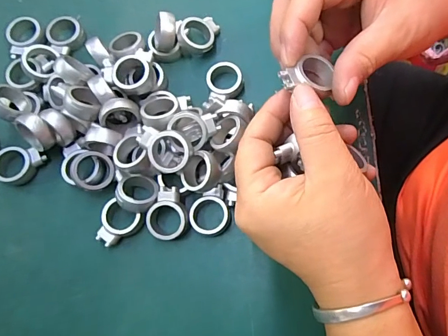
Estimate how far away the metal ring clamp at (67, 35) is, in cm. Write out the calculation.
Endpoints: (44, 33), (85, 33)
Real span ≈ 3.1 cm
Apparent span = 85 − 44 = 41 px
Focal length ≈ 370 px
Depth = focal length × real span ÷ apparent span = 370 × 3.1 ÷ 41 = 28.0 cm
